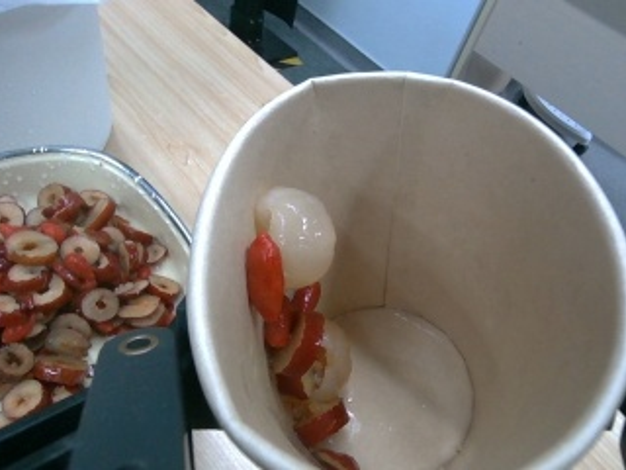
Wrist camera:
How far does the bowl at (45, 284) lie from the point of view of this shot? About 18.3 cm.
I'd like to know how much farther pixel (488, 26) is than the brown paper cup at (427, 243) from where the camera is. About 115.9 cm.
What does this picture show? It shows the inside of a paper cup with a few pieces of red and whitish fruit in it, next to a container of sliced red fruit.
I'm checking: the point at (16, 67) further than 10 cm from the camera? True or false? True.
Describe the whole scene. A pale paper cup seen from above holds a few pieces of food along its left side, including red sliced fruit, red berries and round translucent white fruit. To its left is a metal-rimmed container full of sliced red fruit rings, with a dark gripper-like part in front of it. They are on or above a light wooden surface, with grey and white objects in the background.
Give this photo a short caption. Fruit pieces in a paper cup
